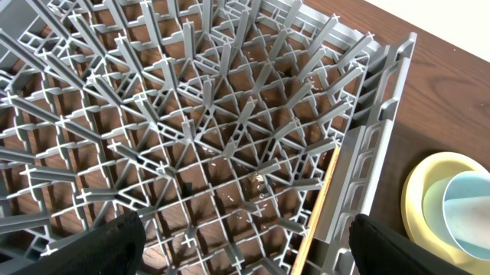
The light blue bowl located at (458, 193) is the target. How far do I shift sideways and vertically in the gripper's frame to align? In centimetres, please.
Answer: Move 31.7 cm to the right and 16.5 cm down.
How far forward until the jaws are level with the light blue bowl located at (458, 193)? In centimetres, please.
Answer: Something like 22.4 cm.
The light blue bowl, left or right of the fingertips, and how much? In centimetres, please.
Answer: Just about 31.7 cm to the right.
